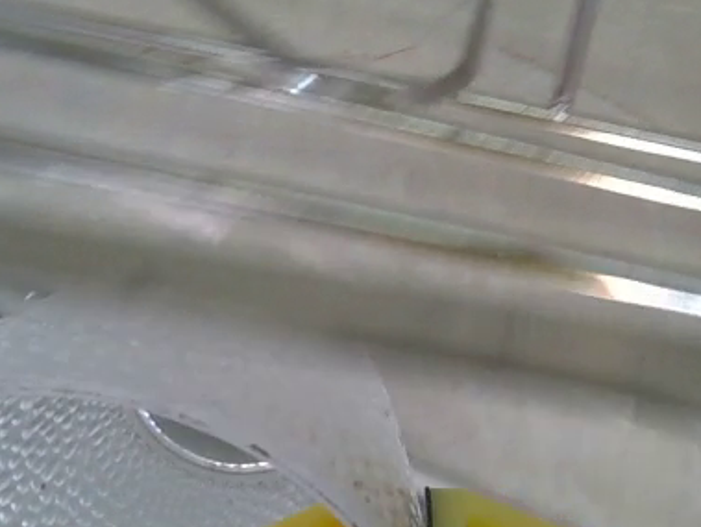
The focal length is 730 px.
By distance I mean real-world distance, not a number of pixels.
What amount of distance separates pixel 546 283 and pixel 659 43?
5.4 cm

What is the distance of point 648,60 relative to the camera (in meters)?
0.139

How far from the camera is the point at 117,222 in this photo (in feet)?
0.549

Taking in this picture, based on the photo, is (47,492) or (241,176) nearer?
(47,492)

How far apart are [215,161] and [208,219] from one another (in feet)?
0.043

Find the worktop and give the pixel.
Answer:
[594, 420]

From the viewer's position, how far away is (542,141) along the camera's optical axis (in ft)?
0.482

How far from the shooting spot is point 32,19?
157mm

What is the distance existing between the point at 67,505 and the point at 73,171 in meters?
0.079

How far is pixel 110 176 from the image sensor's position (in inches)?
6.48

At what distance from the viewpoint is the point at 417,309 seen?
0.162m

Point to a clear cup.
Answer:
(41, 511)

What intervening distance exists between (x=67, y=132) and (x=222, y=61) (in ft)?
0.128

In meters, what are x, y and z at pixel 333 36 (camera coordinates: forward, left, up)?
(0.148, 0.003, 0.046)

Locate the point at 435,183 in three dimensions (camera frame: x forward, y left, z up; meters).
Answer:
(0.153, -0.018, 0.017)

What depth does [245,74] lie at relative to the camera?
15.3cm

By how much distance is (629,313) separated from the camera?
6.07 inches
